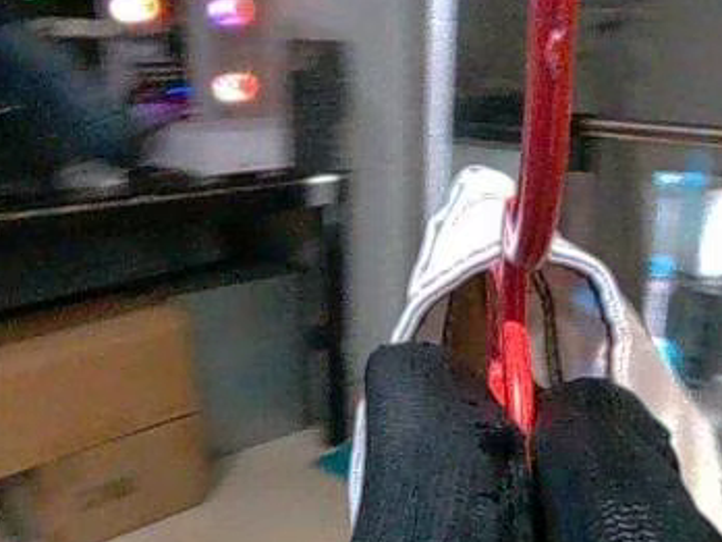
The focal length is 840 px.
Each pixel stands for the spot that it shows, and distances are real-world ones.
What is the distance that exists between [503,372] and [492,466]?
25mm

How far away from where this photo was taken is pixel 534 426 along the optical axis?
82 millimetres

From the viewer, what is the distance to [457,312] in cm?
11.8

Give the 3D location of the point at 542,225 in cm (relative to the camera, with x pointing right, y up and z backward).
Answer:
(2.0, 0.5, -9.2)

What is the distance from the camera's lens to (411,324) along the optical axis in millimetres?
118

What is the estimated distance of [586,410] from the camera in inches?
3.08

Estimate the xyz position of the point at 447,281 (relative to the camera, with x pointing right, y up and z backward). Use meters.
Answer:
(0.012, -0.002, -0.117)

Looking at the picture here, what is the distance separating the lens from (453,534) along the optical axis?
0.062m

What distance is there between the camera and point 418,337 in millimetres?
123

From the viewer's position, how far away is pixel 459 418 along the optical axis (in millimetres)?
76

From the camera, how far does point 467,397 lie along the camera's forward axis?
0.262ft

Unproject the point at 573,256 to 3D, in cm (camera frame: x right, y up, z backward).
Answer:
(3.1, 0.2, -11.8)

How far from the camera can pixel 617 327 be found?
11.4 cm
